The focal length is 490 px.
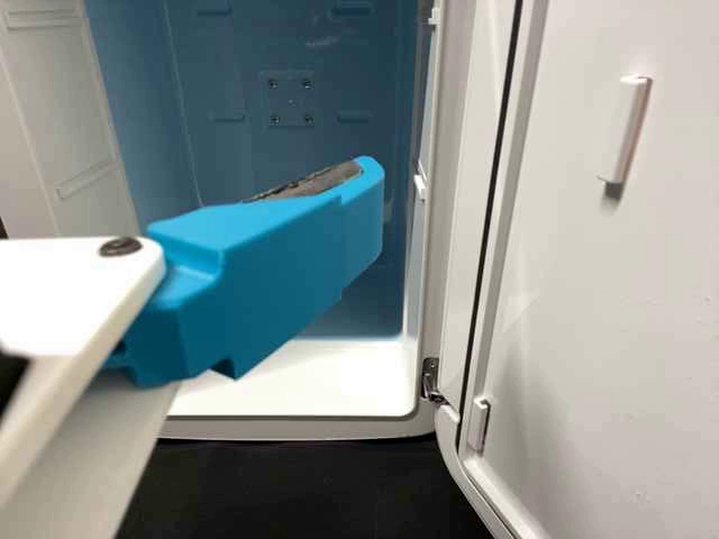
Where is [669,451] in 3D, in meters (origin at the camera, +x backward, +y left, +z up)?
(-0.175, -0.111, -0.064)

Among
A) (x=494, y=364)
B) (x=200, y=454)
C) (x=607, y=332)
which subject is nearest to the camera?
(x=607, y=332)

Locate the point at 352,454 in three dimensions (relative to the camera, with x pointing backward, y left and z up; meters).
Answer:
(-0.344, 0.002, -0.129)

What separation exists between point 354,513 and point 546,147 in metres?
0.240

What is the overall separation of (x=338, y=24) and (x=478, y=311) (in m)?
0.280

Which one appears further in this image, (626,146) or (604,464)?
(604,464)

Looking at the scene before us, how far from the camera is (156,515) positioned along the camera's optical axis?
1.016ft

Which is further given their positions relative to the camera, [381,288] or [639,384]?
[381,288]

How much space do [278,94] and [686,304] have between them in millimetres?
366

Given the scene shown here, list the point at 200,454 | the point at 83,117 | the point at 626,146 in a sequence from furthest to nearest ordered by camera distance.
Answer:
the point at 200,454
the point at 83,117
the point at 626,146

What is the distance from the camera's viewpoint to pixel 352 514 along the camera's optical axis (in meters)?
0.305

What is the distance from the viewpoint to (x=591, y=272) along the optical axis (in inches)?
7.56

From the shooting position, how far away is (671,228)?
15.9cm

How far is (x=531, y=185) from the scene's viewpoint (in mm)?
213

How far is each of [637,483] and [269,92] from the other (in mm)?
388

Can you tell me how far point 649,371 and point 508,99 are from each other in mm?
122

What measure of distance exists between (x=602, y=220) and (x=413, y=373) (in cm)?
18.7

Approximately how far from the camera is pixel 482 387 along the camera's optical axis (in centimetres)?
27.4

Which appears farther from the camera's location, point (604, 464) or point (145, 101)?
point (145, 101)

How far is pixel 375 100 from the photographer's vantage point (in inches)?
17.11

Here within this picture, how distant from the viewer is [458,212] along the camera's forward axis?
0.262m

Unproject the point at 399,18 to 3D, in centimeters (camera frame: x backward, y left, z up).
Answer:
(-40.3, -3.6, 20.6)

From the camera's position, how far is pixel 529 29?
195 mm
